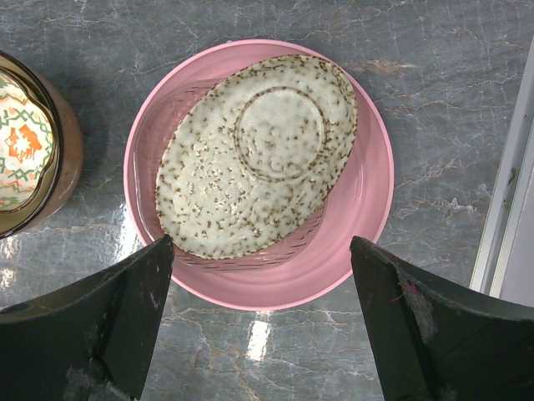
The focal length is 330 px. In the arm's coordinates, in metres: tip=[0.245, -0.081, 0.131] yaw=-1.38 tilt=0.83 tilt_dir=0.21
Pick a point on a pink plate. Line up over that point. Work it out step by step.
Pink plate: at (356, 209)
Going straight down, the gripper lands at: (266, 224)
Offset right in the picture ~ 0.071 m
Offset up in the picture ~ 0.010 m
Picture right, in the arm's axes = (cos(yaw), sin(yaw)) = (cos(-1.38), sin(-1.38)) = (0.190, -0.982)
Picture up, in the arm's axes = (-sin(yaw), cos(yaw)) = (0.982, 0.190)
Move = offset right * picture right + offset up * picture up = 0.071 * (0.190, -0.982) + 0.010 * (0.982, 0.190) = (0.023, -0.068) m
New position = tip + move = (0.245, -0.081) + (0.023, -0.068) = (0.268, -0.149) m
Length of the move = sqrt(0.023**2 + (-0.068)**2) = 0.072 m
Lined up before the move (within 0.02 m)? 0.072 >= 0.02, so no
